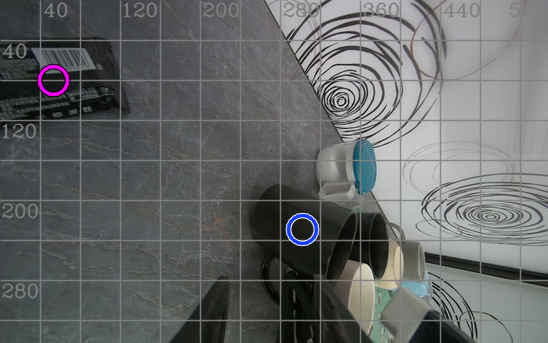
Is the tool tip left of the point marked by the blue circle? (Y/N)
Y
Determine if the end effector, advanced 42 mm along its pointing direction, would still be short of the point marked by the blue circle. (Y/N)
Y
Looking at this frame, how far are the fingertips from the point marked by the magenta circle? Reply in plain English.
Straight-line range from the fingertips to the point marked by the magenta circle: 182 mm.
